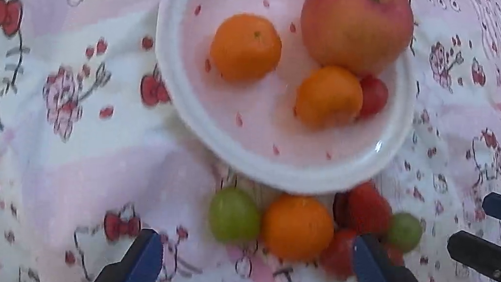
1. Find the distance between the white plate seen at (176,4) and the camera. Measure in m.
0.167 m.
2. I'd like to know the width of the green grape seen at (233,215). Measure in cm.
3.0 cm.
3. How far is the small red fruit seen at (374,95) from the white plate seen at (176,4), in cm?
14.8 cm.
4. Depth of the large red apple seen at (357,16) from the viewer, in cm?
15.9 cm.
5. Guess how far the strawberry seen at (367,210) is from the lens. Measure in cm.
17.9 cm.
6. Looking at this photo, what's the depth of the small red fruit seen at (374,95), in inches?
7.9 in.
